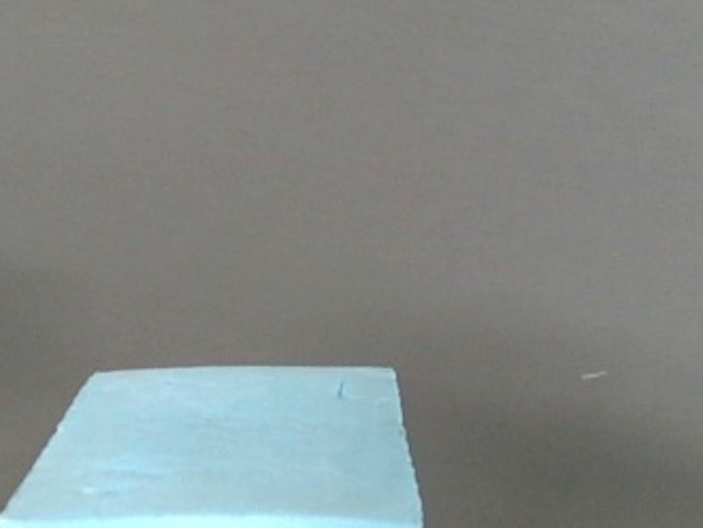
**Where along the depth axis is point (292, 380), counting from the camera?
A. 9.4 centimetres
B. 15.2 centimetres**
B.

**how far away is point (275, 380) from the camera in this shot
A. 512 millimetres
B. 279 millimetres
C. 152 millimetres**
C.

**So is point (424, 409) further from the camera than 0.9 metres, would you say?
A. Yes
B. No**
B.

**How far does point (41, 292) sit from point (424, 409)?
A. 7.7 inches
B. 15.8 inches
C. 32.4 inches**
A.

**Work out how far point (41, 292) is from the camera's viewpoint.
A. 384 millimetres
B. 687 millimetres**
A.

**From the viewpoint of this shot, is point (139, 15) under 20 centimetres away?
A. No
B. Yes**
A.

